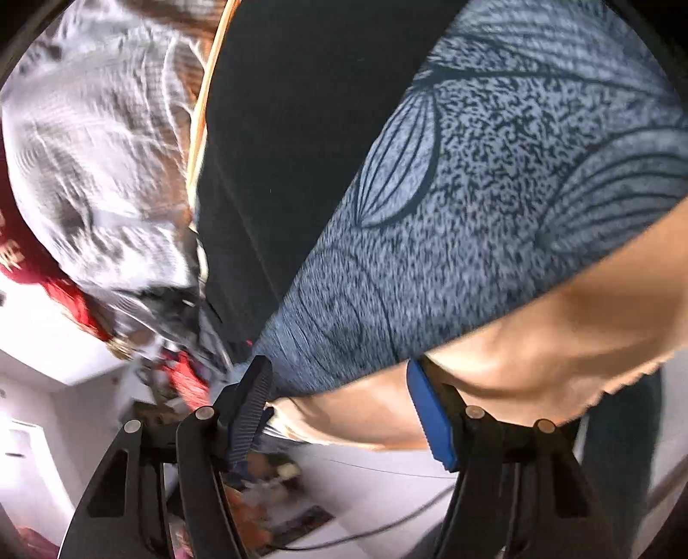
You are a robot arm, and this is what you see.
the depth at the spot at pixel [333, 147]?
8.1 cm
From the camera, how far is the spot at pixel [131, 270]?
58.9 cm
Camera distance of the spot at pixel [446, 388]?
8.2 cm
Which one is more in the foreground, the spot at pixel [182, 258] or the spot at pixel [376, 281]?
the spot at pixel [376, 281]
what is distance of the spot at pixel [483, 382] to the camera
8.4 cm
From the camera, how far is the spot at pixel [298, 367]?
16.5 cm
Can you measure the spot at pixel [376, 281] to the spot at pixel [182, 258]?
64.9 cm
